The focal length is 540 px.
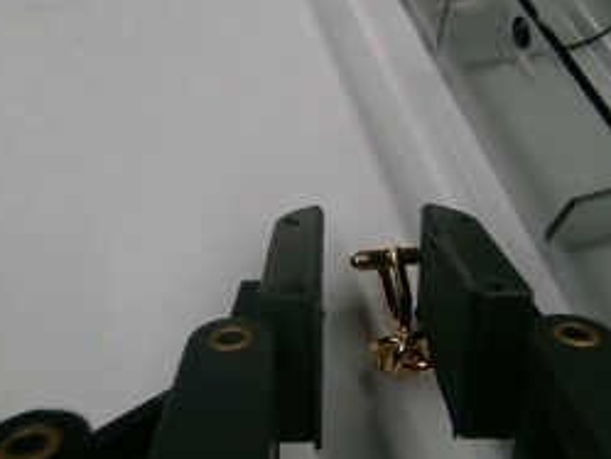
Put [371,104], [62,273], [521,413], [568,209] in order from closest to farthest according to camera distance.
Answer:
1. [521,413]
2. [568,209]
3. [62,273]
4. [371,104]

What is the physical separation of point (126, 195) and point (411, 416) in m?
0.082

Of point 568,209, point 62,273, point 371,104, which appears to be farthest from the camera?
point 371,104

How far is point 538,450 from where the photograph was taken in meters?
0.065

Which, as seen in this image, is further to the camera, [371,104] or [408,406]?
[371,104]

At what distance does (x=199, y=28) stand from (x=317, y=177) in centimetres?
6.4

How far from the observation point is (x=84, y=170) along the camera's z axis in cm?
13.3

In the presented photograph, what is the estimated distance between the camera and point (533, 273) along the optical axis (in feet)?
0.385

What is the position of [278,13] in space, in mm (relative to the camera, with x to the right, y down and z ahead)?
(-8, -66, 161)

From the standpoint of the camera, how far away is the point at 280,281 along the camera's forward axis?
0.072 meters

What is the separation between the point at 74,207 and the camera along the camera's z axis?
0.129m

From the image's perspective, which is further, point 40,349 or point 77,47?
point 77,47

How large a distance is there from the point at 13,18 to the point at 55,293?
95mm

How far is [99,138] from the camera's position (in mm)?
138

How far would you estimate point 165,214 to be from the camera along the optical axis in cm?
12.7

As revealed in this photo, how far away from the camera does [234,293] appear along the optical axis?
0.117m

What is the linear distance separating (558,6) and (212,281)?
0.111 m

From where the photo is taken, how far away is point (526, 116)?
105mm

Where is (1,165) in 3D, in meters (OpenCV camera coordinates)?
(-0.075, -0.016, 0.135)

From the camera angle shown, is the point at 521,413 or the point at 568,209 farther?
the point at 568,209

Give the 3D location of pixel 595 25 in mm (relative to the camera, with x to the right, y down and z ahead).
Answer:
(81, -57, 144)

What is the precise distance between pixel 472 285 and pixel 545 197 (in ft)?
0.165
